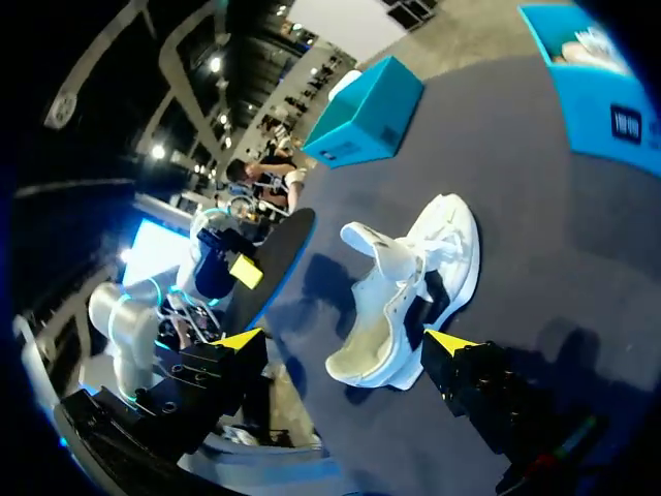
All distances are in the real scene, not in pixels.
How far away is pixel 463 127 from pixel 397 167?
184mm

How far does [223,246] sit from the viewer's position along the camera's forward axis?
270 mm

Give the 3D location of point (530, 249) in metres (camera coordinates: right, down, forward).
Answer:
(0.230, -0.006, 0.197)

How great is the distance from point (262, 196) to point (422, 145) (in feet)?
5.55

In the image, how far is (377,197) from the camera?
492 millimetres

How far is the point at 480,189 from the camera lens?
0.919ft

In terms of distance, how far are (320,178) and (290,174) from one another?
669 millimetres

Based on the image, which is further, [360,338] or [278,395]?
[278,395]

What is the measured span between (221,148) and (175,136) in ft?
5.99

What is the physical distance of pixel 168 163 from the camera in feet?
15.92

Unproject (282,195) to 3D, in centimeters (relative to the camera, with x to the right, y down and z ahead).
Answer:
(-56.3, -52.7, 186.6)

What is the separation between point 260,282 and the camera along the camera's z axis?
22.2 centimetres

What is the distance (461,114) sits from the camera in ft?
1.13

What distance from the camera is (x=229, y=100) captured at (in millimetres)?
5428

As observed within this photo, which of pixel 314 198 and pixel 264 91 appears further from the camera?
pixel 264 91

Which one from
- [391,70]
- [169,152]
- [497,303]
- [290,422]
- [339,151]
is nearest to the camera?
[497,303]

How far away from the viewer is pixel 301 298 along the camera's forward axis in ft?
2.04

